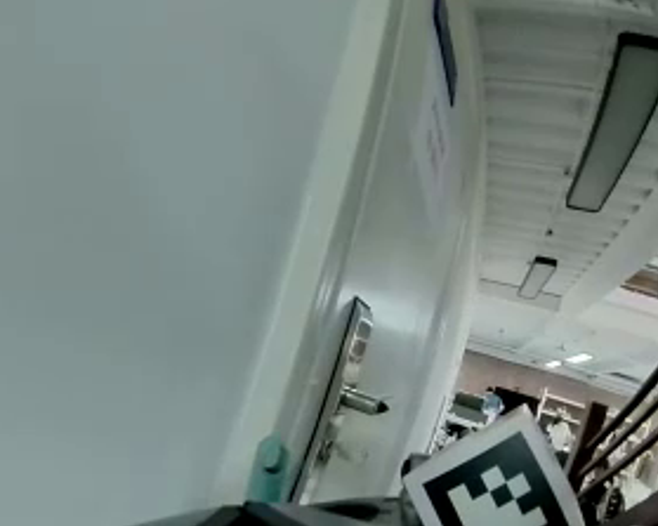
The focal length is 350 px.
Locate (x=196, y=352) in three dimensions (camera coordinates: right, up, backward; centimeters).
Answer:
(-8.7, -5.9, -21.9)

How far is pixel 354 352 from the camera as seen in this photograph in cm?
47.0

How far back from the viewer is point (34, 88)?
10.9 cm

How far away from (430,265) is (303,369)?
0.698 m

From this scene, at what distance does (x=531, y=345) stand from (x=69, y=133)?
6742mm

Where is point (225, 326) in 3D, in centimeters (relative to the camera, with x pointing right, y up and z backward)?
(-7.3, -4.5, -24.3)

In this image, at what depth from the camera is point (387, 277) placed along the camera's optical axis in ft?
1.942

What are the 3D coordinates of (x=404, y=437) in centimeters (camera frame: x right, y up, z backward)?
(29.7, -62.4, -121.7)

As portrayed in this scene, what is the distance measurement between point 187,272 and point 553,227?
11.478 ft

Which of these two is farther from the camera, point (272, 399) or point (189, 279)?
point (272, 399)

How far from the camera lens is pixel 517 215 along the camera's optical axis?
10.143ft

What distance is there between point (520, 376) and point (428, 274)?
6.544 meters

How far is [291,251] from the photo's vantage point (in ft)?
1.008

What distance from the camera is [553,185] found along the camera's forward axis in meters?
2.514

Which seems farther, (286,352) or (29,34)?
(286,352)

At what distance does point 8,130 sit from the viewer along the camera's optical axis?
0.102 meters

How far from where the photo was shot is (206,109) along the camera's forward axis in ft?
0.659

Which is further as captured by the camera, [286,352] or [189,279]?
[286,352]

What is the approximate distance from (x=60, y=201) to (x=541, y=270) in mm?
3584

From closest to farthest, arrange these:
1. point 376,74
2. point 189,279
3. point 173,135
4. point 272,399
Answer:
point 173,135 → point 189,279 → point 272,399 → point 376,74

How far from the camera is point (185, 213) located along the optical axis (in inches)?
7.73

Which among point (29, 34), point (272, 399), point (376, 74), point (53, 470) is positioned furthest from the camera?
point (376, 74)

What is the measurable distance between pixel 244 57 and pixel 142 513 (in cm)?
31.9
